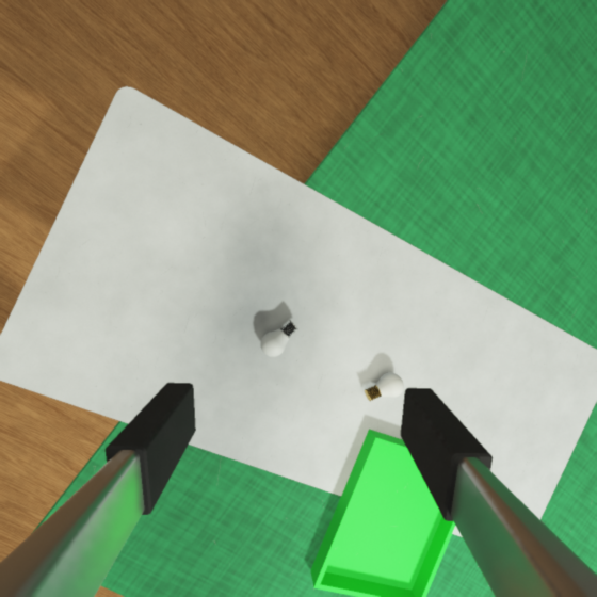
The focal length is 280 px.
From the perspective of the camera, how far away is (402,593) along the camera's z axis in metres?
0.348

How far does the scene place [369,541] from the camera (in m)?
0.341

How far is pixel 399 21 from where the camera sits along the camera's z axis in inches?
36.15

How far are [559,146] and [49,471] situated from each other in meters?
1.364

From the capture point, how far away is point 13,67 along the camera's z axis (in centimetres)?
75.3

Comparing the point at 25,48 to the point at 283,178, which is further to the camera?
the point at 25,48

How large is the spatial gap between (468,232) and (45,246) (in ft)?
1.443

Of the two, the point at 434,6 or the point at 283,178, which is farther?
the point at 434,6

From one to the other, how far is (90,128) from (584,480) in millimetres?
1284

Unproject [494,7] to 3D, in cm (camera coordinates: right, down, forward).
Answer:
(21.9, -32.5, 31.8)

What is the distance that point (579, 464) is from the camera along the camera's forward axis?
39.3 cm

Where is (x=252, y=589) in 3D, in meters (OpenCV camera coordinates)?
(-0.053, 0.331, 0.325)

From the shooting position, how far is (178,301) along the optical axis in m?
0.285

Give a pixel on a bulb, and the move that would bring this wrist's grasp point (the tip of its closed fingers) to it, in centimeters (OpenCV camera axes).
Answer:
(277, 340), offset (-2.1, 0.2, 18.1)

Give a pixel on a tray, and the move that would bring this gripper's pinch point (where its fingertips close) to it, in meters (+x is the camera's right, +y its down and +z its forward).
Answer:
(383, 528), offset (0.102, 0.237, 0.242)

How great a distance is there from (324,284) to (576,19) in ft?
1.428

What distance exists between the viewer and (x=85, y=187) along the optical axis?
0.263 metres

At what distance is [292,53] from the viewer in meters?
0.870

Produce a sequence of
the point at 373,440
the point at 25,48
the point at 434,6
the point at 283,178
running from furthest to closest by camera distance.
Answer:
the point at 434,6, the point at 25,48, the point at 373,440, the point at 283,178
